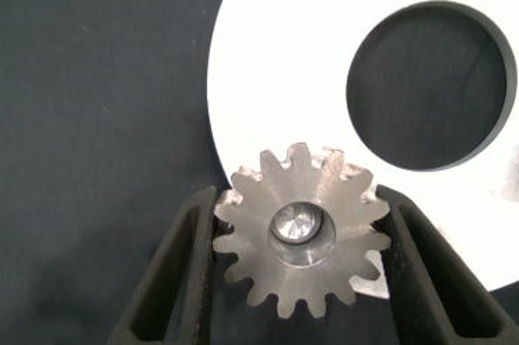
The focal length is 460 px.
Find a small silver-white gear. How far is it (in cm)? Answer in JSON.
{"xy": [300, 207], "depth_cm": 11.2}
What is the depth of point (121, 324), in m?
0.079
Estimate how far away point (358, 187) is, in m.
0.103
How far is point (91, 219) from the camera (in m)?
0.167
